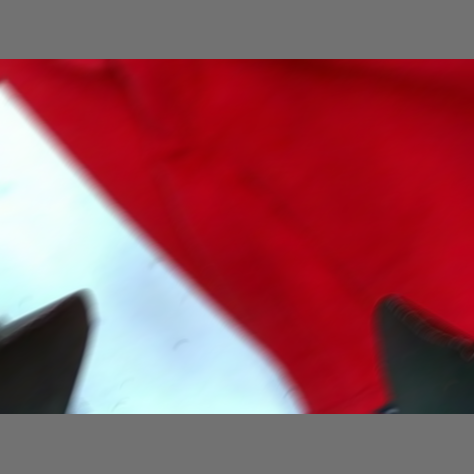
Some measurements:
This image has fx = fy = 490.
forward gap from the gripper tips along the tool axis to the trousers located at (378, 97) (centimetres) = 10.9
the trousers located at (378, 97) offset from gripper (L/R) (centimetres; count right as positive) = 6.1
